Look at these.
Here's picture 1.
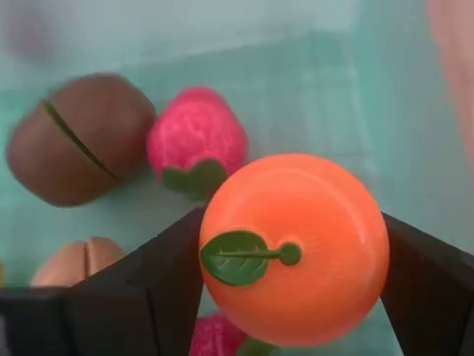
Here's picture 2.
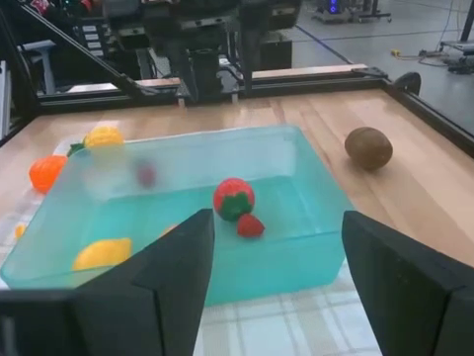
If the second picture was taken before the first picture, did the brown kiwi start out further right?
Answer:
Yes
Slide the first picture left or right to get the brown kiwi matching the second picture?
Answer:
Right
